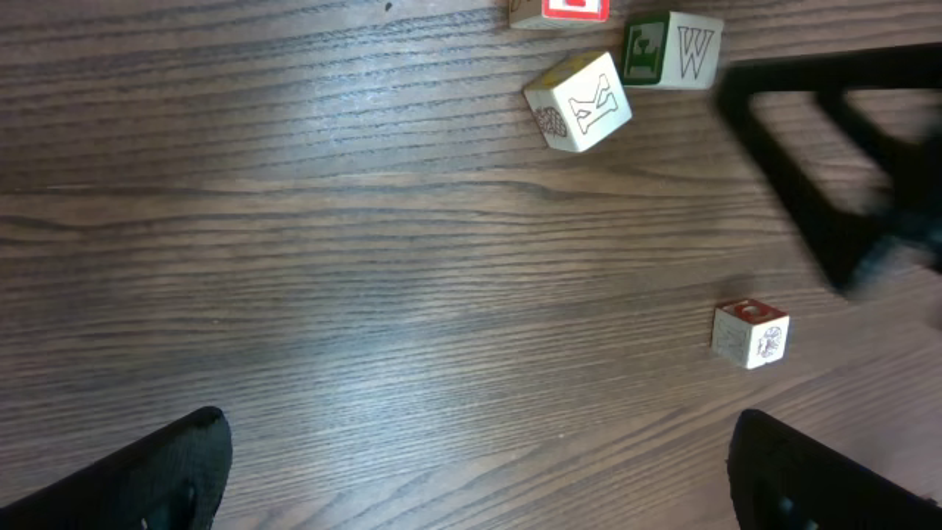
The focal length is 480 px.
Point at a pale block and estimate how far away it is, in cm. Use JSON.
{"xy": [671, 39], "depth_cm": 20.1}
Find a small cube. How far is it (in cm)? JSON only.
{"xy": [751, 324], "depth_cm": 28.0}
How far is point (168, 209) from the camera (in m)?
0.181
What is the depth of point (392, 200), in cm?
21.1
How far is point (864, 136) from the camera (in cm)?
19.4
